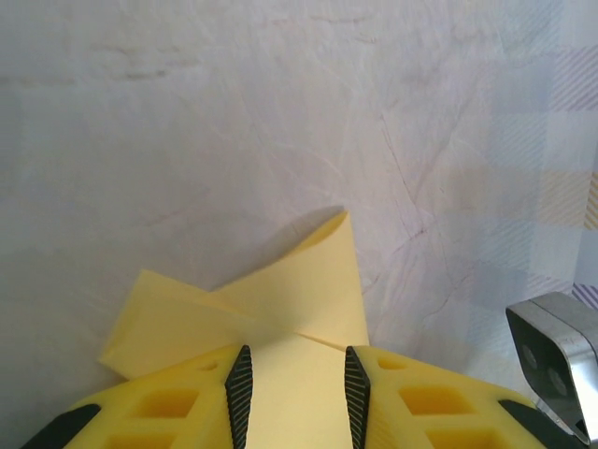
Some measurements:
<question>The paper @ (x=295, y=309): how far in front of the fingers, along the direction the hand points? [cm] Round it.</question>
<answer>~2 centimetres</answer>
